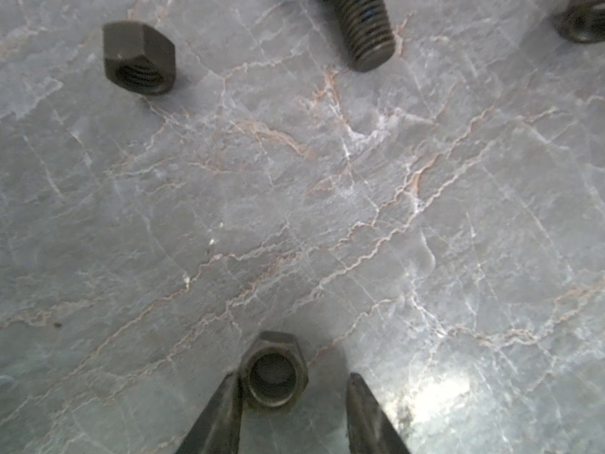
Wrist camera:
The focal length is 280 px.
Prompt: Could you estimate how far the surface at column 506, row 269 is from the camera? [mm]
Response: 105 mm

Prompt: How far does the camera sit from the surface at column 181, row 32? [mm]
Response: 102 mm

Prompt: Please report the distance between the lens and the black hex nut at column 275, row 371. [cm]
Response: 9.7 cm

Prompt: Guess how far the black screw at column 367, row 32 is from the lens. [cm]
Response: 9.1 cm

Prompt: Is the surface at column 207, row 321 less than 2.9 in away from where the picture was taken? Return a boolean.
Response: false

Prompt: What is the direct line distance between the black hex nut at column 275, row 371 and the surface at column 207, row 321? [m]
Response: 0.030 m

